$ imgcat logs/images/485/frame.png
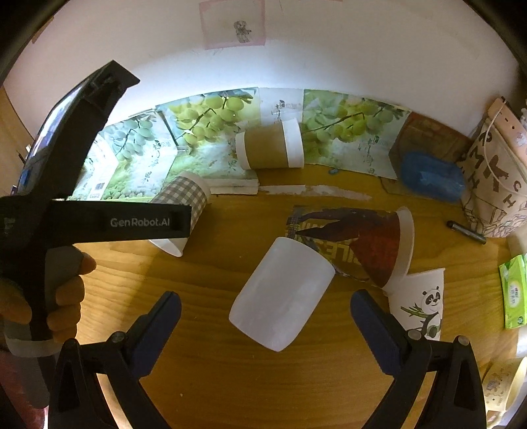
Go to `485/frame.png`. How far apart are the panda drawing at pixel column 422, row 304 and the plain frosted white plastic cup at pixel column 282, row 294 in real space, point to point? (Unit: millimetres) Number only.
127
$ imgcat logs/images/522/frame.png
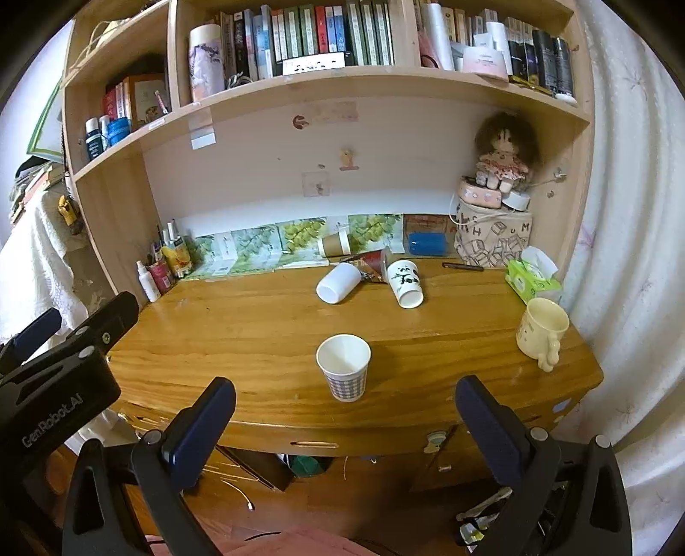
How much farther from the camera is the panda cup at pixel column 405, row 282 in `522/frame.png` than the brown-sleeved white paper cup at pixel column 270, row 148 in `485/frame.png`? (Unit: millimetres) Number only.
278
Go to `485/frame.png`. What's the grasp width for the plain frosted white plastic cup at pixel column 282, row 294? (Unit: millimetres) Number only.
61
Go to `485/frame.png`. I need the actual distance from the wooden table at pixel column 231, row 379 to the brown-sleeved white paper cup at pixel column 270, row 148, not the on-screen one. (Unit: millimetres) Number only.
261
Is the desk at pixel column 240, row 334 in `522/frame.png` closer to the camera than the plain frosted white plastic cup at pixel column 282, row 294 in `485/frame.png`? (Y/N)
N
